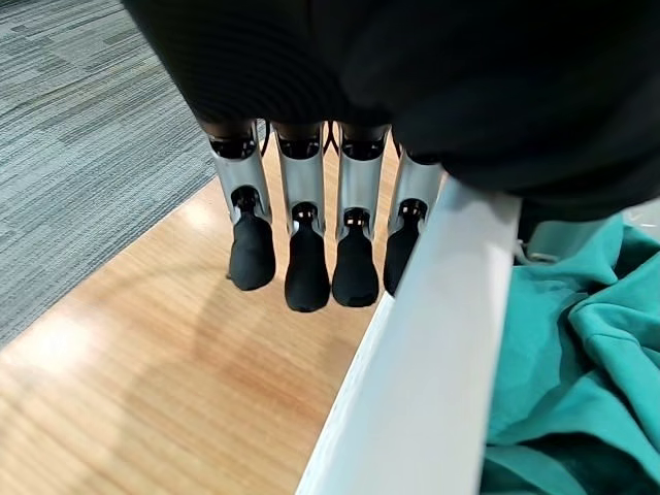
**Question:** Which is more close to camera, pixel (x=296, y=452) or pixel (x=461, y=216)? Tell me briefly.
**Answer:** It's pixel (x=461, y=216).

**Question:** Which is more close to camera, pixel (x=368, y=167) or pixel (x=464, y=132)? Tell me briefly.
**Answer:** It's pixel (x=464, y=132).

**Question:** what is distance between pixel (x=475, y=335) and pixel (x=461, y=216)
Tell me briefly.
**Answer:** Around 2.6cm, point to point.

**Question:** How far off is pixel (x=475, y=335) from whoever took this picture? Tell me briefly.
**Answer:** I'd estimate 5.9cm.

